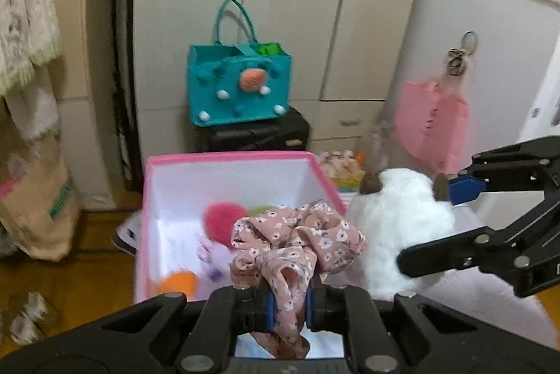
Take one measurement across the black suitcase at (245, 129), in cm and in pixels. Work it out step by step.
Actual size ~ 36.0 cm
Edges: (196, 130), (309, 129)
Size in the image = sqrt((309 - 196)**2 + (130 - 129)**2) = 113 px
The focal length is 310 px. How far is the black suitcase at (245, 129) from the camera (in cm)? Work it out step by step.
Depth = focal length * actual size / size in the image = 310 * 36.0 / 113 = 98.8 cm
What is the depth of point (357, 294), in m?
0.10
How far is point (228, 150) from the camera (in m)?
0.92
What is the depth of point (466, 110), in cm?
87.7
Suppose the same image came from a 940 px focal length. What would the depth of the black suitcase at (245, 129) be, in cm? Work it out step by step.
Depth = focal length * actual size / size in the image = 940 * 36.0 / 113 = 299.5 cm
